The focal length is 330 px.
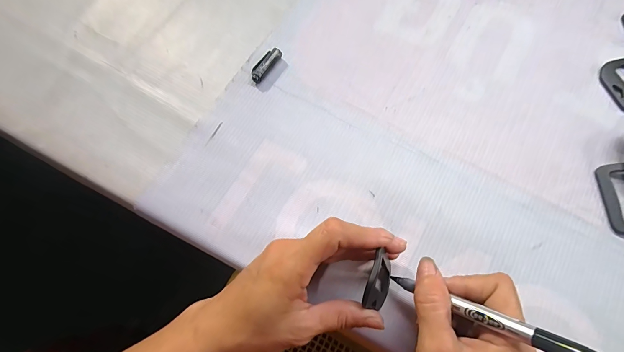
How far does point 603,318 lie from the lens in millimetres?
245

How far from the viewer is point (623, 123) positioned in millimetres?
299

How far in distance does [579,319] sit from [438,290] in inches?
5.33

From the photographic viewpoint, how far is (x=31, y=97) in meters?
0.332

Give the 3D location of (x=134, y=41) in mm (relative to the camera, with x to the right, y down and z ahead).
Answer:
(-186, -141, 345)

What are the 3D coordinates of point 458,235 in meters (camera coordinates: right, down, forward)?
(0.121, 0.049, 0.272)

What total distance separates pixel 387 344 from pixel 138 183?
25.0cm

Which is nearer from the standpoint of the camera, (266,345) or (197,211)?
(266,345)

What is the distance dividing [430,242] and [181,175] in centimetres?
22.2

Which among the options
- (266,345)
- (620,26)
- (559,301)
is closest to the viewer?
(266,345)

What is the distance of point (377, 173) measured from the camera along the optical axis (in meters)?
0.291

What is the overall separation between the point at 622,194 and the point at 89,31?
1.741ft

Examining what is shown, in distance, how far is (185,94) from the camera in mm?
325

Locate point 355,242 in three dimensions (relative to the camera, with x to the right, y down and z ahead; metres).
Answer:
(0.027, 0.041, 0.205)

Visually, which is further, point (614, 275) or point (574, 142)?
point (574, 142)

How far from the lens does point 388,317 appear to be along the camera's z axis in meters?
0.252

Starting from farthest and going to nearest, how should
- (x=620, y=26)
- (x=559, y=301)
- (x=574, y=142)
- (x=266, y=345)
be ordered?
(x=620, y=26), (x=574, y=142), (x=559, y=301), (x=266, y=345)

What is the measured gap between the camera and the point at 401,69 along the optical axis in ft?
1.075

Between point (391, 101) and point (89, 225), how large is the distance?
82.1cm

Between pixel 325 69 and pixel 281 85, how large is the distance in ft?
0.157

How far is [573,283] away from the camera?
255mm

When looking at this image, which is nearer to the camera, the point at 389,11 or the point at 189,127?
the point at 189,127

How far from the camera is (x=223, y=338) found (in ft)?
0.674
